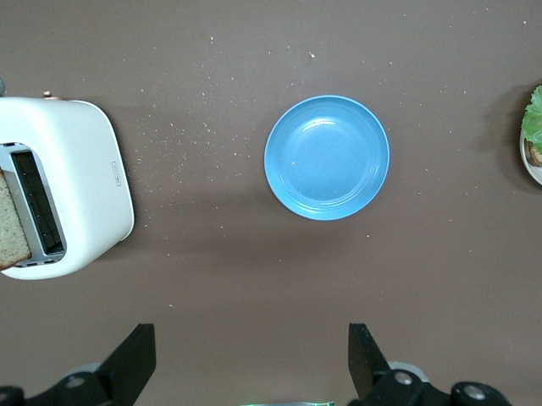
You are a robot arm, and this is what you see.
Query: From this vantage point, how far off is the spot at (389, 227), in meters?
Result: It's roughly 0.572 meters from the lens.
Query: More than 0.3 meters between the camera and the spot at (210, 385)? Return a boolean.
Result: True
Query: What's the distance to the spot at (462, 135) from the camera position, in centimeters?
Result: The spot at (462, 135) sits about 53.5 centimeters away.
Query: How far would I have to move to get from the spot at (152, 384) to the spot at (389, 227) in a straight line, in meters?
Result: 0.550 meters
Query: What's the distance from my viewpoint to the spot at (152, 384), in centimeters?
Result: I'd say 64.7 centimeters.
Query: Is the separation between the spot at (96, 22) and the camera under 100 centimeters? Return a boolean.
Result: True
